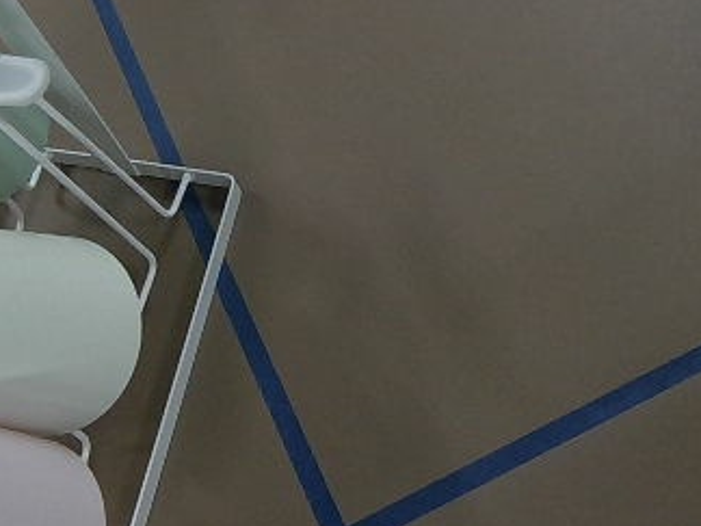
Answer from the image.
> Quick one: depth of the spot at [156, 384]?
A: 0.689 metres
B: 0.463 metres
B
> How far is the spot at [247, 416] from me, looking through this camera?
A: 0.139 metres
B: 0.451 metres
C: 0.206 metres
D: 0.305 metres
B
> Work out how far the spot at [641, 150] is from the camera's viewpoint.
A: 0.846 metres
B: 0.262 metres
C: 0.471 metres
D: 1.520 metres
C
